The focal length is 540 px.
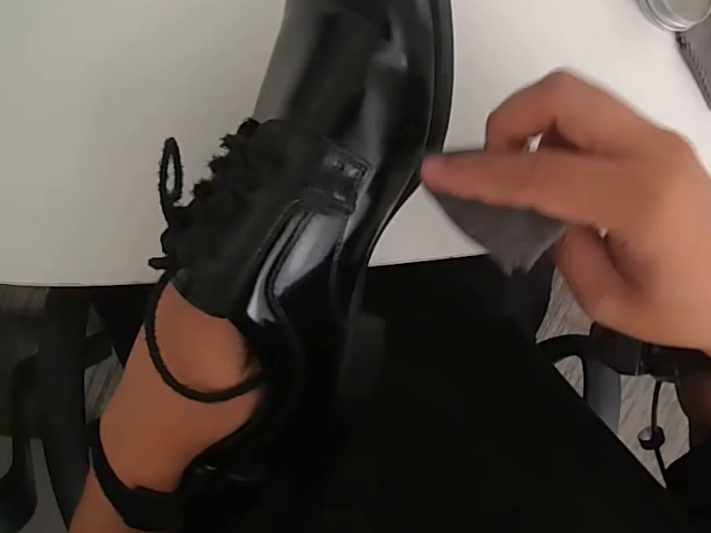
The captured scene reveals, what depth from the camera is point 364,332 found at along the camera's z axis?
0.926ft

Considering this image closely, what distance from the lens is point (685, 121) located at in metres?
0.328

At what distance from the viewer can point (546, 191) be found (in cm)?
17.1

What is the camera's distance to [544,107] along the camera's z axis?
0.176m

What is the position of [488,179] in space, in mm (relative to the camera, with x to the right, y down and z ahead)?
(47, -31, 186)

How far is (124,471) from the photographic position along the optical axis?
0.238 meters

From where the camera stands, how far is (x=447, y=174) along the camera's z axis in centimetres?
19.6

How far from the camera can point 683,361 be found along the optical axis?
232 millimetres

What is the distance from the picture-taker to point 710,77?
0.319 meters

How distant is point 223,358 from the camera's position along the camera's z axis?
219 millimetres
